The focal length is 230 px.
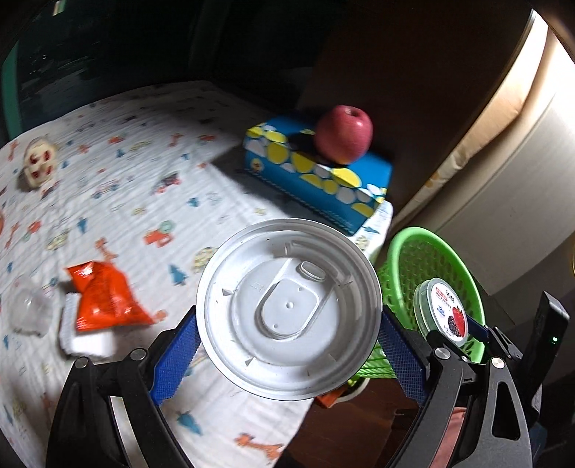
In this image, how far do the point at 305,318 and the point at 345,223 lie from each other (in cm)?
25.6

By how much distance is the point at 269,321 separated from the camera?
106 millimetres

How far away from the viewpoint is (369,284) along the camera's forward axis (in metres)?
0.109

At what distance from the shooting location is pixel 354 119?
0.267 m

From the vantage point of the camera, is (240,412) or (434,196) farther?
(434,196)

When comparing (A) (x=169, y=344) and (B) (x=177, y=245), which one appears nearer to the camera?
(A) (x=169, y=344)

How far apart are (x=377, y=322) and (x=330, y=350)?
2.7 centimetres

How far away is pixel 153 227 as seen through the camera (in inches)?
10.25

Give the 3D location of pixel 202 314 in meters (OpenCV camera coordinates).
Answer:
(-0.040, 0.038, 0.097)

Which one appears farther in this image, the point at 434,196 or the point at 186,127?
the point at 434,196

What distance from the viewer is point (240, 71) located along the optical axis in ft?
1.860

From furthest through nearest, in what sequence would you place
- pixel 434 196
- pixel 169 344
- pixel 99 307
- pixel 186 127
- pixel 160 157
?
pixel 434 196 > pixel 186 127 > pixel 160 157 > pixel 99 307 > pixel 169 344

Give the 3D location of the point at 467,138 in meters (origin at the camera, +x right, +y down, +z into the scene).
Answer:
(0.529, -0.292, 0.466)

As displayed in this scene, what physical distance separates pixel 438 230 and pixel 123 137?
35.00 inches

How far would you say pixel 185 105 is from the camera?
479 mm

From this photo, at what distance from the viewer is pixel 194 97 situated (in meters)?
0.518

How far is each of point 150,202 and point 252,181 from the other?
0.551 ft

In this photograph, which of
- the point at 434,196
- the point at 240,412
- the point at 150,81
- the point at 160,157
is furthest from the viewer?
the point at 434,196

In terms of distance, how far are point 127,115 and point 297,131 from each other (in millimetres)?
427

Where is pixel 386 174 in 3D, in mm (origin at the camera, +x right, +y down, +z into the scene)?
(163, -100, 342)

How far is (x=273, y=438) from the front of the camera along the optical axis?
6.07 inches

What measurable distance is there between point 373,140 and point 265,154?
213mm

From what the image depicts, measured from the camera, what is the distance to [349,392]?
479 millimetres
